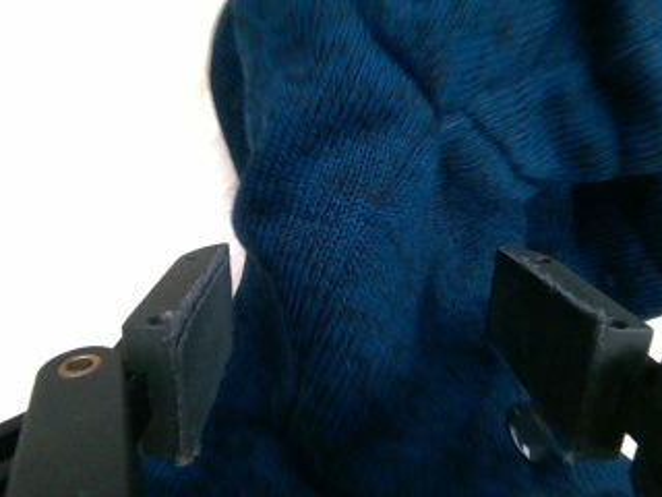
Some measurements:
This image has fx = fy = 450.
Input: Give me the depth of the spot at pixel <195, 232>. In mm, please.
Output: ~167 mm.
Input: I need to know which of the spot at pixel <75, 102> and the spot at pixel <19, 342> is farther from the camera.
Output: The spot at pixel <75, 102>.
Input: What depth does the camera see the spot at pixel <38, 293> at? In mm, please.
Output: ~154 mm.
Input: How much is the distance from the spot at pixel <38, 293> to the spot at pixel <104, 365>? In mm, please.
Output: ~112 mm.
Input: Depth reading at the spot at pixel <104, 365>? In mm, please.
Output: ~66 mm.
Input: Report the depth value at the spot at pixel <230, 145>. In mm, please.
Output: ~173 mm.
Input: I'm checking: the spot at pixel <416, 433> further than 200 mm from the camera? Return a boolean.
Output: False
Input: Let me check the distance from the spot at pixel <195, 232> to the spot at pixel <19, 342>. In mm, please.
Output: ~69 mm.
